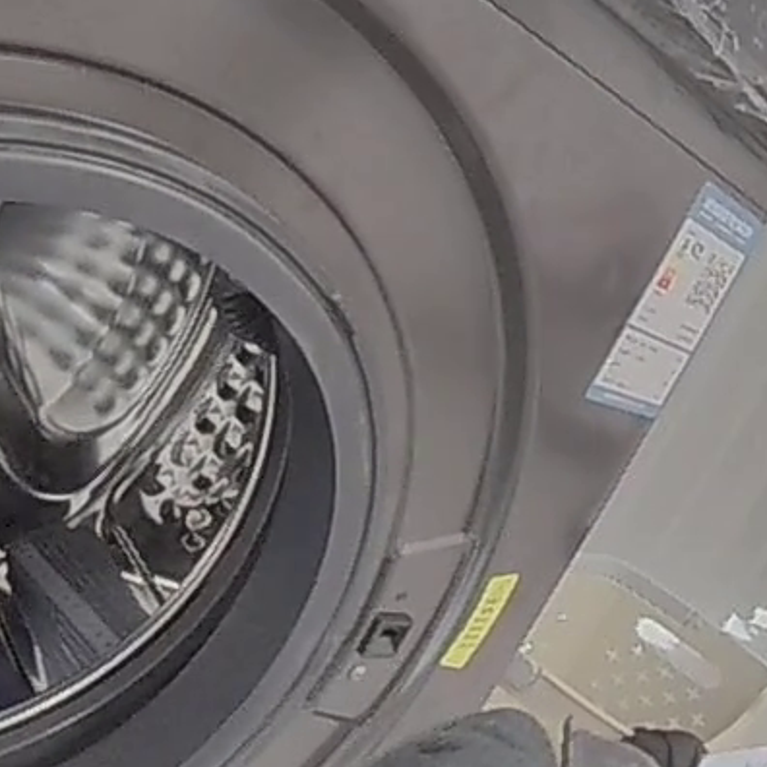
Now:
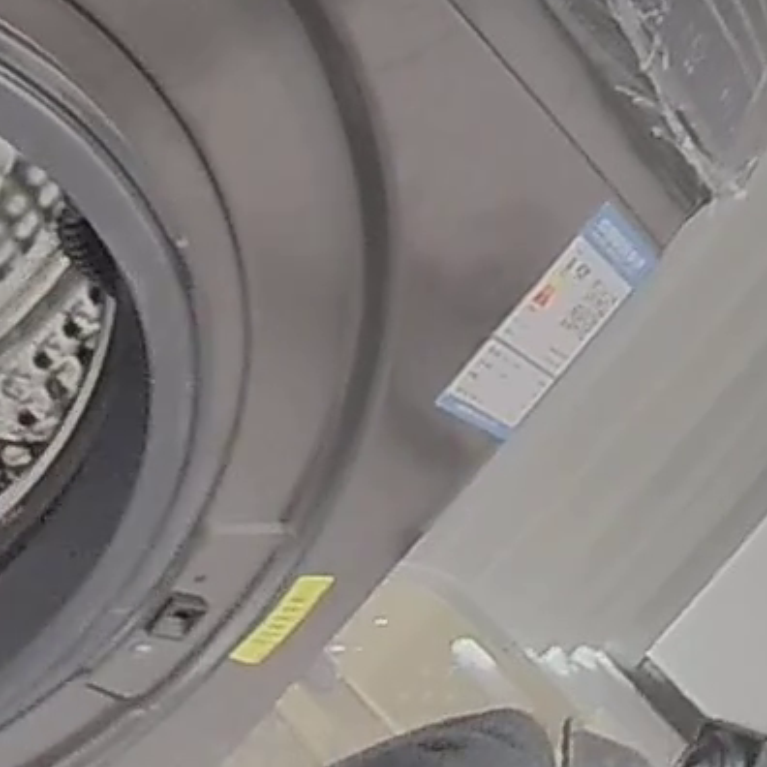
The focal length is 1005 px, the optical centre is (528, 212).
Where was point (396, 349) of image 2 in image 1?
[539, 354]
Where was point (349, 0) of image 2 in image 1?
[445, 55]
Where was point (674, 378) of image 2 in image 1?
out of view
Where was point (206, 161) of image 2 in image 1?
[344, 220]
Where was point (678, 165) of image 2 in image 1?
out of view
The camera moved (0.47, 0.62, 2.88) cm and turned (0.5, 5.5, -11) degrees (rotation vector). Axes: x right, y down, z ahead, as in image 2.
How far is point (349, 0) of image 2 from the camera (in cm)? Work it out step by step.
In image 1: (445, 55)
Lens distortion: small
Corrected for the turn = (445, 55) rotated by (-0.5, -5.5, 11) degrees = (379, 40)
Shift in y = 40 − 0 = 40 px
Pixels from centre = 40 − 212 = -172 px
Depth = (focal length × move down − pixels from centre × move ahead) / shift = (1005 × 0.62 − (-172) × 2.88) / 40 = (623.1 − (-495.36)) / 40 = 1118.46 / 40 = 28.0 cm
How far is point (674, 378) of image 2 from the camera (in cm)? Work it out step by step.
In image 1: out of view, so can't triangulate
Estimated depth ≈ 176.5 cm
